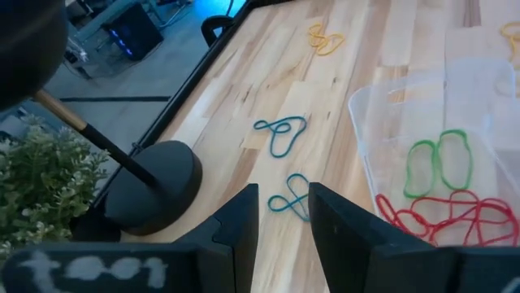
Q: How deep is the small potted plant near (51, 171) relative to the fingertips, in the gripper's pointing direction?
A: 148 mm or so.
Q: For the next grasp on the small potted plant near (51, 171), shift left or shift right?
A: Left, that's it.
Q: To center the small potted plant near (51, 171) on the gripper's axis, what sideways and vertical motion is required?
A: Go 228 mm left and 58 mm down.
